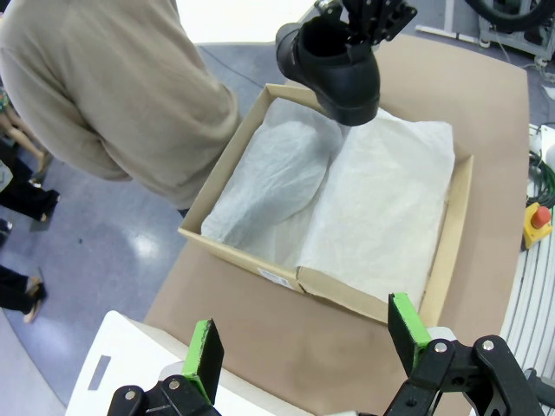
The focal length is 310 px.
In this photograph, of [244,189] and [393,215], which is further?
[244,189]

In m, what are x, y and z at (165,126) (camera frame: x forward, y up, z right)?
(0.573, 0.170, -0.220)

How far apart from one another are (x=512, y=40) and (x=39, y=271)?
4013 millimetres

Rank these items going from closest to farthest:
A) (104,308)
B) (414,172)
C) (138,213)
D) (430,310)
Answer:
(430,310) → (414,172) → (104,308) → (138,213)

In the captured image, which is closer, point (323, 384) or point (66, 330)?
point (323, 384)

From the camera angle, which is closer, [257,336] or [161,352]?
[161,352]

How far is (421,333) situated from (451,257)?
0.406 metres

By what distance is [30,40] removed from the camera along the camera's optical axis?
32.3cm

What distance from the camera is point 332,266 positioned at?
422mm

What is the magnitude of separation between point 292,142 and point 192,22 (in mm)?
893

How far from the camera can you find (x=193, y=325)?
53.9 centimetres

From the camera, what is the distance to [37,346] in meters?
1.761

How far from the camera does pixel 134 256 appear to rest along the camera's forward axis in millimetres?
1809

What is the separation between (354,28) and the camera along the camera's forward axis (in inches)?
11.86

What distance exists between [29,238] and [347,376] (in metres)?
2.982

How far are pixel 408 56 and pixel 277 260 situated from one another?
605mm

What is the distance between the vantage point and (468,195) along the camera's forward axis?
0.509m

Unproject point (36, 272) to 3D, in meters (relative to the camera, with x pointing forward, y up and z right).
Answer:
(2.037, -0.494, -1.996)

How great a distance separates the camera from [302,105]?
59.7cm

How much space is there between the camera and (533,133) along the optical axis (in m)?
0.645

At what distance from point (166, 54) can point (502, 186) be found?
0.689 meters

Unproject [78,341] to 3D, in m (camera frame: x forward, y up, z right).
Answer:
(1.683, -0.854, -1.328)

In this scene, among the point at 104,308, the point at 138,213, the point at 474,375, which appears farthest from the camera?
the point at 138,213
